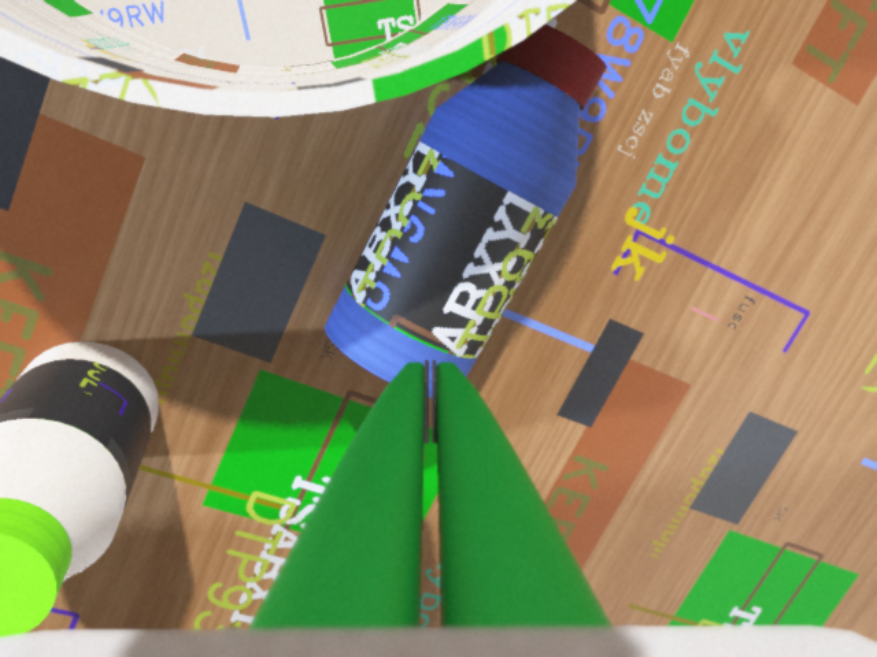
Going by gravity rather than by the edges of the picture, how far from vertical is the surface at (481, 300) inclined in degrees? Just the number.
68
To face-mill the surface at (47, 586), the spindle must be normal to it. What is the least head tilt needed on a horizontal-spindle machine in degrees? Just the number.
90
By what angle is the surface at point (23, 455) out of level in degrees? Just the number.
63
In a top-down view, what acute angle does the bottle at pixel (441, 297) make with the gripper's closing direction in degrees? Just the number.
61
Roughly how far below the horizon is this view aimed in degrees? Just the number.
67
